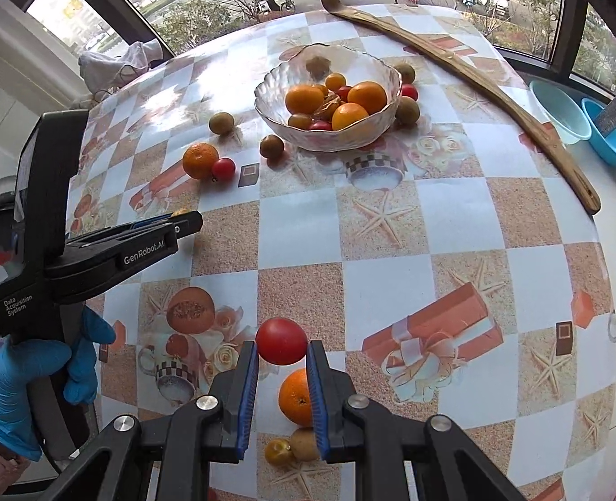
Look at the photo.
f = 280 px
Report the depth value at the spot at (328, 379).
roughly 0.086 metres
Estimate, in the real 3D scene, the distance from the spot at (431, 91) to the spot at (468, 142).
roughly 0.076 metres
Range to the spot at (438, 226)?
roughly 0.194 metres
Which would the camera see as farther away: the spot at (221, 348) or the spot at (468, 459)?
the spot at (221, 348)
